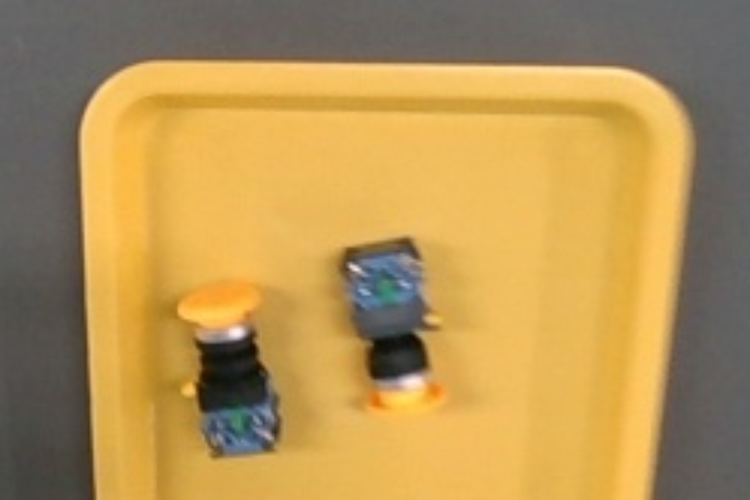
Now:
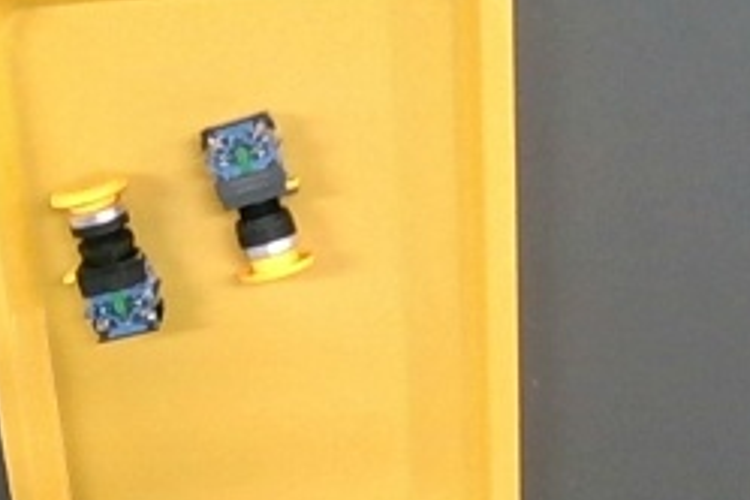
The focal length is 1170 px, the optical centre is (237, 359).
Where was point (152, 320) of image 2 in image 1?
[268, 440]
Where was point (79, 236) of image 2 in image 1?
[203, 349]
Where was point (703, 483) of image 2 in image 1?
out of view
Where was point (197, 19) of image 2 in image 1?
[350, 138]
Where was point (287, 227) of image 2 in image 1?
[420, 362]
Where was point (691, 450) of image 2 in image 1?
out of view
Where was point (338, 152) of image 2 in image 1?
[481, 286]
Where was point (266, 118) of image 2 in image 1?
[411, 246]
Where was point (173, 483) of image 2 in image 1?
out of view
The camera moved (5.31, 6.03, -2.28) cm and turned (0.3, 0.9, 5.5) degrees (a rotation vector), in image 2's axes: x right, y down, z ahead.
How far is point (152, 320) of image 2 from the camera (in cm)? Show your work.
Match in image 1: (268, 440)
Lens distortion: small
Without the rotation = (268, 440) rotated by (-0.3, -0.9, -5.5) degrees = (258, 444)
Parallax in y = 444 − 320 = 124 px
Pixels from centre = 444 − 359 = 85 px
Depth = (focal length × move down − pixels from centre × move ahead) ÷ parallax = (1170 × 6.03 − 85 × (-2.28)) ÷ 124 = (7055.1 − (-193.8)) ÷ 124 = 7248.9 ÷ 124 = 58.5 cm
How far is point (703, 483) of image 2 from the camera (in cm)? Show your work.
Match in image 1: out of view, so can't triangulate
Depth by eye ≈ 62.4 cm
